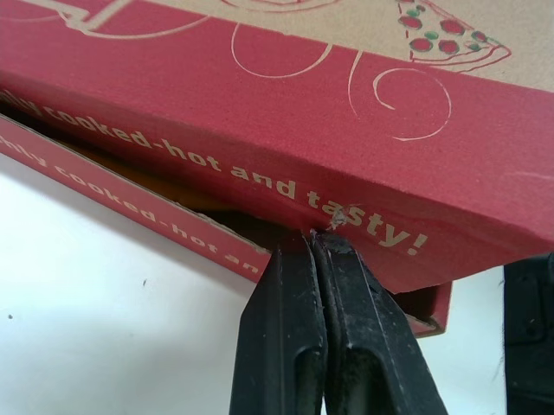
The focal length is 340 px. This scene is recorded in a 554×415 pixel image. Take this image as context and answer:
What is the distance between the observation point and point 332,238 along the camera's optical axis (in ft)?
0.29

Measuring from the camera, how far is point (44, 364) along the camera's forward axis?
0.408 feet

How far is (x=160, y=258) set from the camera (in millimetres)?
154

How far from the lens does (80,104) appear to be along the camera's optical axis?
98mm

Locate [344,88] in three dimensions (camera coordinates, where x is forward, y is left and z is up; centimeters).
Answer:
(9.1, -1.8, 3.2)

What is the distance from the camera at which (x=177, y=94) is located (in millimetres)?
91

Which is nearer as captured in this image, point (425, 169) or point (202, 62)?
point (425, 169)

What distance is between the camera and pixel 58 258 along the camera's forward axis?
0.14m

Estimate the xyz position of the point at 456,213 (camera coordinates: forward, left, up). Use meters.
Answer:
(0.069, -0.036, -0.001)

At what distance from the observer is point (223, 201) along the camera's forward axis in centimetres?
11.4

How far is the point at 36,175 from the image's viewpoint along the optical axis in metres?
0.15

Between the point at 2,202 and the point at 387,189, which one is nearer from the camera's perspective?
the point at 387,189

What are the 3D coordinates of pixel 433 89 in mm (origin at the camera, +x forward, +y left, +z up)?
(90, -41, 32)

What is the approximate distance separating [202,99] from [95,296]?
3.92 inches

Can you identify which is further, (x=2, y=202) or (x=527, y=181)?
(x=2, y=202)

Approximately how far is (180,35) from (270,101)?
43mm

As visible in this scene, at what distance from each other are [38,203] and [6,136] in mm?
35

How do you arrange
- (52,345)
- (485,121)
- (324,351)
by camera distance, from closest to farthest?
(324,351) → (485,121) → (52,345)

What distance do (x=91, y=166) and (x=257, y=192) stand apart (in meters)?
0.06

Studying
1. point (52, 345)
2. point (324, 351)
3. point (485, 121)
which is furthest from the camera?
point (52, 345)

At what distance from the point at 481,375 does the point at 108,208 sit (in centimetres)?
19.7

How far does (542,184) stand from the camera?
0.07 meters

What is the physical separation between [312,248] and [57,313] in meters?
0.11
